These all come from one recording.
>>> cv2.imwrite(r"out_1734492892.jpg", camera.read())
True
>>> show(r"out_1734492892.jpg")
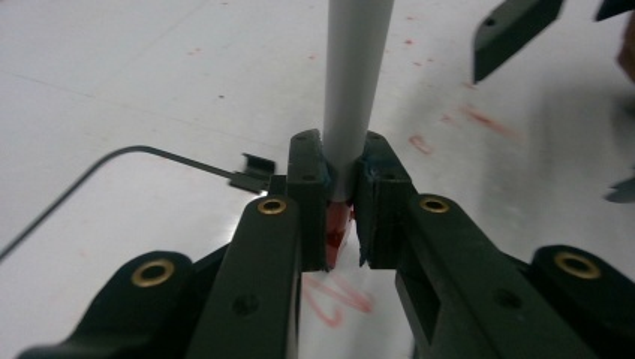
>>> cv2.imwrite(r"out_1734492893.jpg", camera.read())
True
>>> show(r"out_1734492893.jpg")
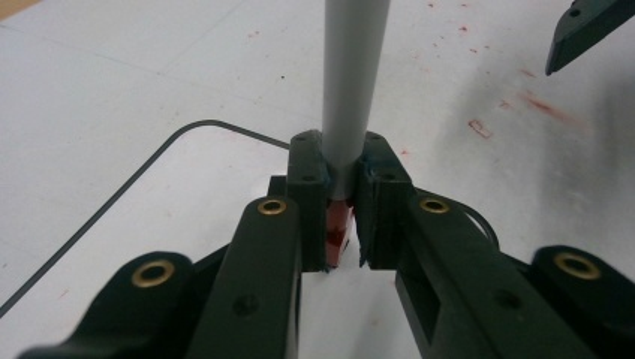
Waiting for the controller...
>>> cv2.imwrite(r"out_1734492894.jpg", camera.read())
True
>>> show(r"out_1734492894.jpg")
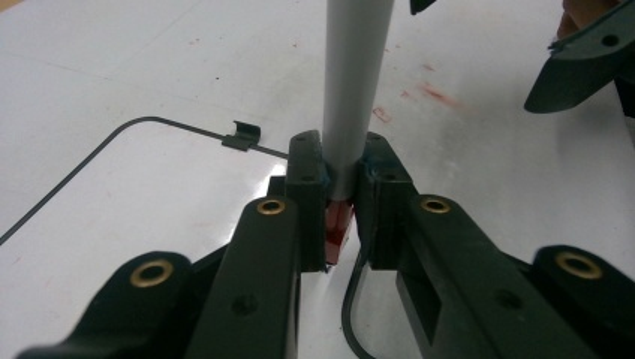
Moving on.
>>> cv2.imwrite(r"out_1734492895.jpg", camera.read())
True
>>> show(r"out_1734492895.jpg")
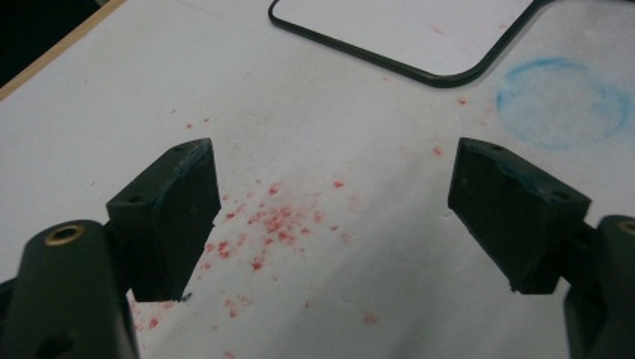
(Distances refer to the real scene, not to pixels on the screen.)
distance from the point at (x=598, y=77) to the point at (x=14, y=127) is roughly 401 millimetres
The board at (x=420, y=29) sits 176 millimetres from the camera.
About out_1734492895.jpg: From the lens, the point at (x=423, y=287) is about 117 millimetres away.
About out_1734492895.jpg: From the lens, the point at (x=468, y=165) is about 94 millimetres away.
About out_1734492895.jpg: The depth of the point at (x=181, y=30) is 267 millimetres.
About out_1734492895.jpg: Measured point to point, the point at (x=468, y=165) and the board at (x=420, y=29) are 114 millimetres apart.
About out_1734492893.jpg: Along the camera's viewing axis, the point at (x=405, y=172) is 84 millimetres out.
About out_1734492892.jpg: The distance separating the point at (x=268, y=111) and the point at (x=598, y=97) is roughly 205 millimetres.
